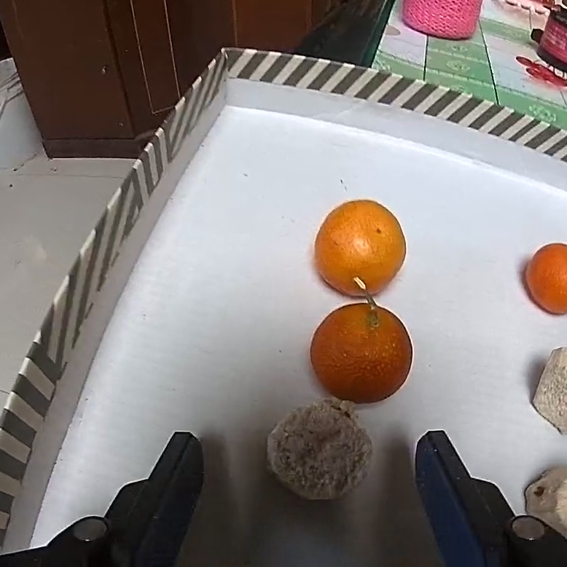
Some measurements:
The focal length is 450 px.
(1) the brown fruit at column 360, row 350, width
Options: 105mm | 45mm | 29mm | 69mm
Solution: 29mm
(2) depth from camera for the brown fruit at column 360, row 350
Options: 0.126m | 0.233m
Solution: 0.126m
